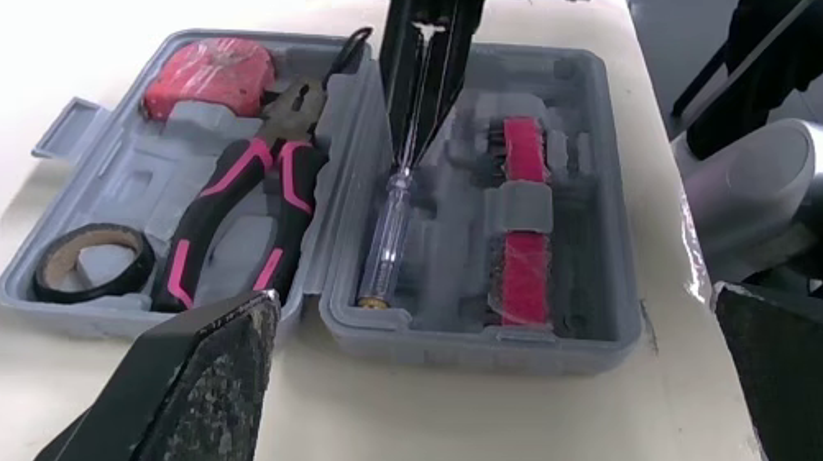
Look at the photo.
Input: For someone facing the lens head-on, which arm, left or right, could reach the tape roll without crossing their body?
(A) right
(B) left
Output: (A) right
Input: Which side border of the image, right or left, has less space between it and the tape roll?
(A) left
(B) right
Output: (A) left
